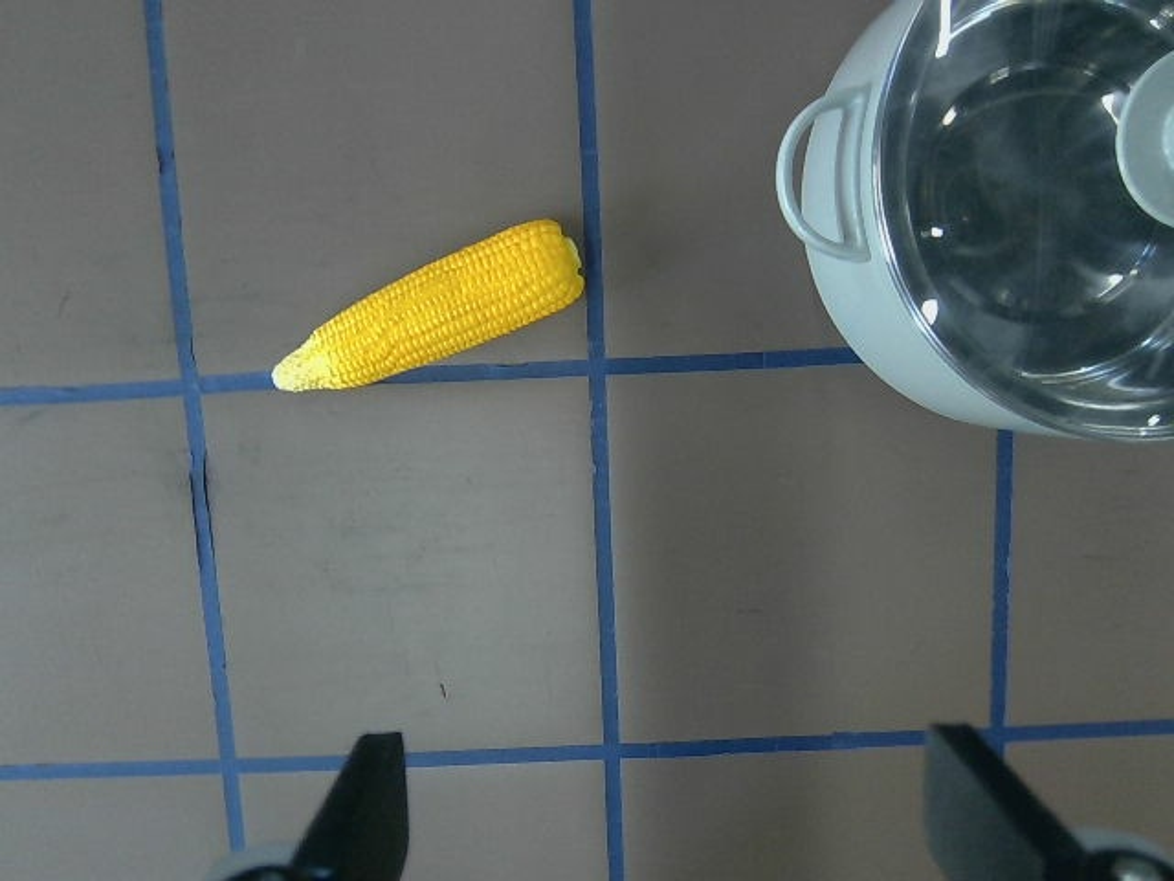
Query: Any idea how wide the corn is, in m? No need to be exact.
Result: 0.05m
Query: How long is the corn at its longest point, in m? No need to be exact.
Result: 0.19m
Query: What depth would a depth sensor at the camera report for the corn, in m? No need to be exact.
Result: 0.45m
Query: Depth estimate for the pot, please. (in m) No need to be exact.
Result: 0.43m
